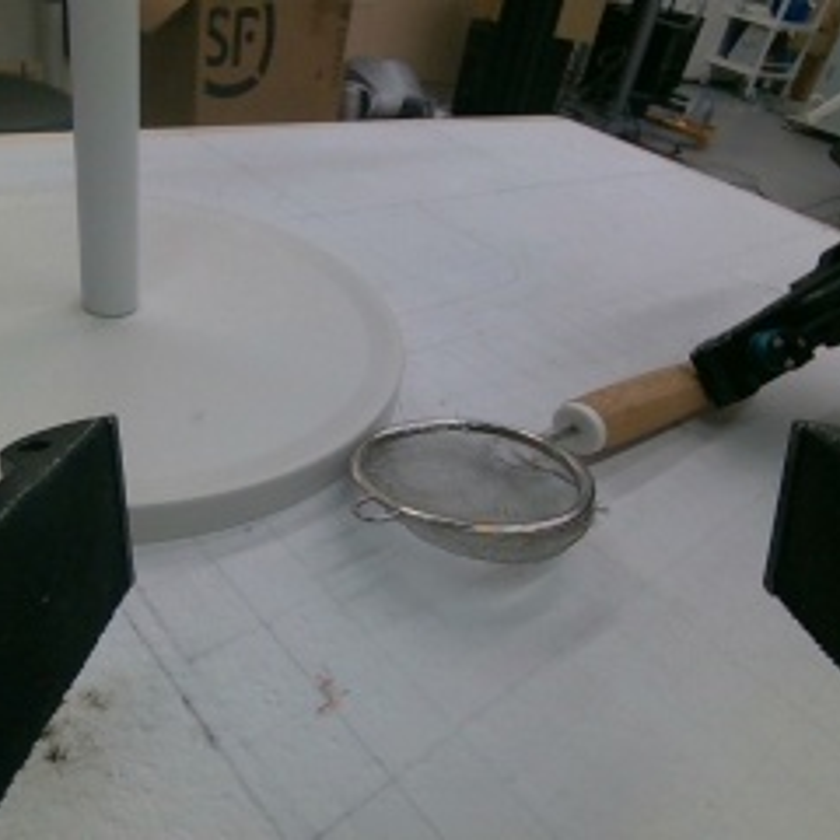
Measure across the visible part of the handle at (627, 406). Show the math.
True size ≈ 2.1 cm
Edges: (619, 382), (638, 439)
Size in the image = sqrt((638 - 619)^2 + (439 - 382)^2) = 60 px
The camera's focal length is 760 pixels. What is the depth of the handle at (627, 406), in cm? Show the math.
Distance = focal length * true size / size in the image = 760 * 2.1 / 60 = 26.6 cm
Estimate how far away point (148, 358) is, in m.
0.24
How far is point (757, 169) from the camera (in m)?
3.37
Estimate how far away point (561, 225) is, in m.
0.46
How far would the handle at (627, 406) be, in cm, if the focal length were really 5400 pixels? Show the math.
Distance = focal length * true size / size in the image = 5400 * 2.1 / 60 = 189.0 cm
